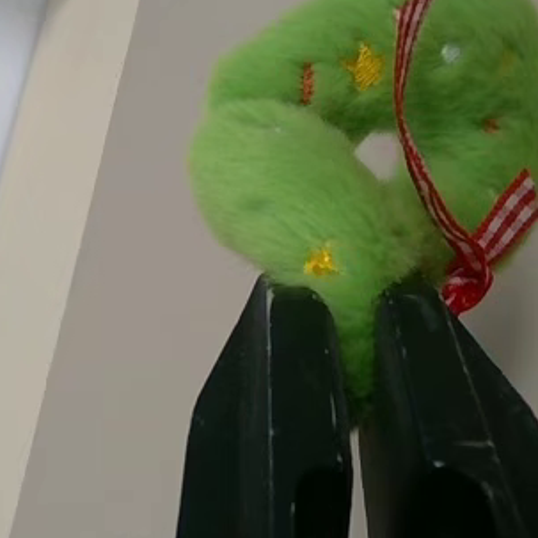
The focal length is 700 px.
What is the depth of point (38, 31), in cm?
67.1
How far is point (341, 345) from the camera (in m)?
0.077
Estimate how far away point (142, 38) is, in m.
0.448
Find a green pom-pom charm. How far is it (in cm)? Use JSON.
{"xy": [313, 166], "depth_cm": 8.6}
